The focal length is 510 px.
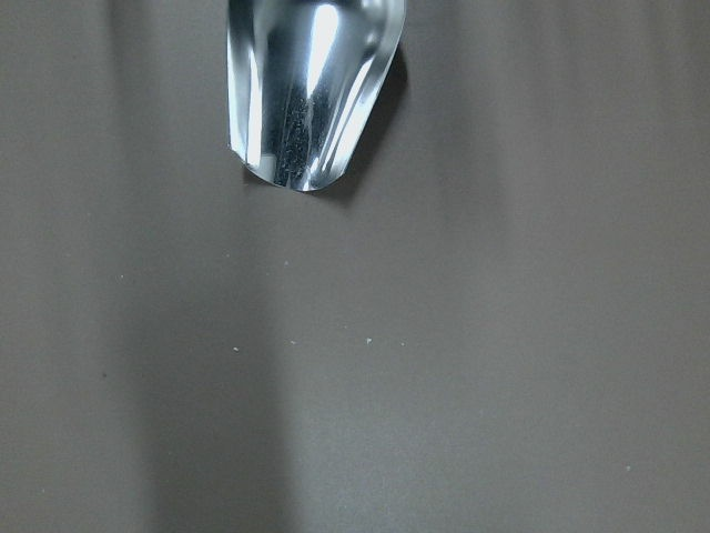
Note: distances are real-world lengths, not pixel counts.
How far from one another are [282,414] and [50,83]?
24.9 centimetres

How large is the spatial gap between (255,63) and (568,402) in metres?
0.276

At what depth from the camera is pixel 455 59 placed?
0.314m

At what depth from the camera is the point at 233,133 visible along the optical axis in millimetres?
301

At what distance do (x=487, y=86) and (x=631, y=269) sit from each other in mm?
143

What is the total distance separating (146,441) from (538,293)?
0.258m

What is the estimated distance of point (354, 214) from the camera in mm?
315

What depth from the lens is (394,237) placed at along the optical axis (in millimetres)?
315

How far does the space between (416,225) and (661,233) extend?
151 mm

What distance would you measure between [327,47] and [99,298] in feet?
0.668

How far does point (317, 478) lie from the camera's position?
1.040 ft

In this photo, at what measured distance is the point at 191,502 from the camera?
31.7cm

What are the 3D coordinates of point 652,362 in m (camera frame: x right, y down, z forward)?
(0.183, 0.060, 0.317)

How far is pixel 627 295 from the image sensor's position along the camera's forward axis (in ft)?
1.037

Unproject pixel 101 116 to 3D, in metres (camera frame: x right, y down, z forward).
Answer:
(-0.156, -0.091, 0.315)

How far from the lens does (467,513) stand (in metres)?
0.317

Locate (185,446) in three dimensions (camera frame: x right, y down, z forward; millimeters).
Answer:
(-105, 112, 317)

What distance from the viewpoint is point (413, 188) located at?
12.40 inches
